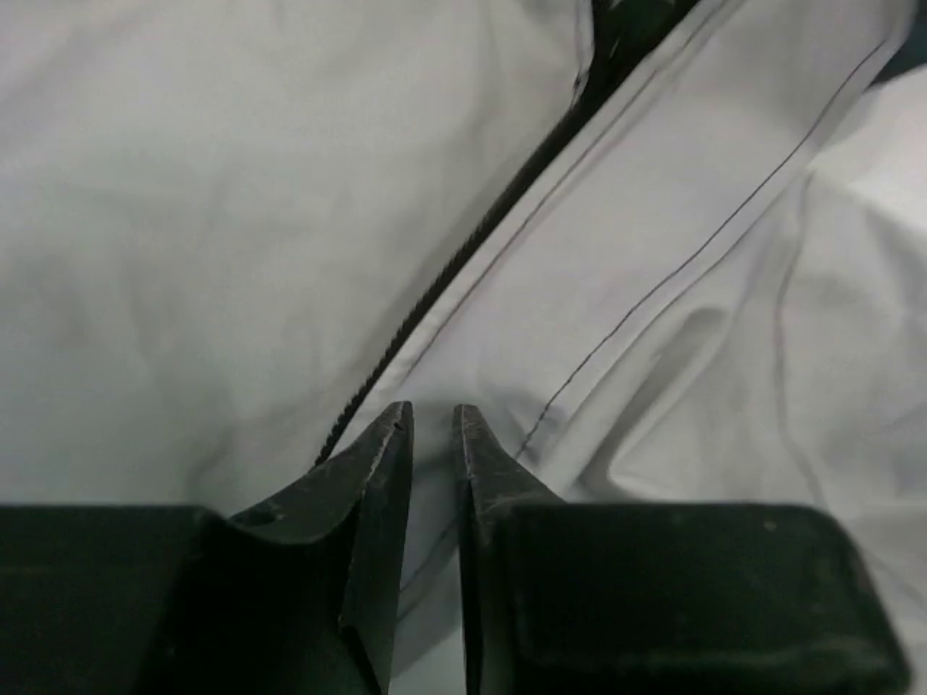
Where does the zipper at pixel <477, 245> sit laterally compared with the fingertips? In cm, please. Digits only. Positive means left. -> -1.3
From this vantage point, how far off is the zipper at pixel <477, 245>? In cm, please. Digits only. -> 18.1
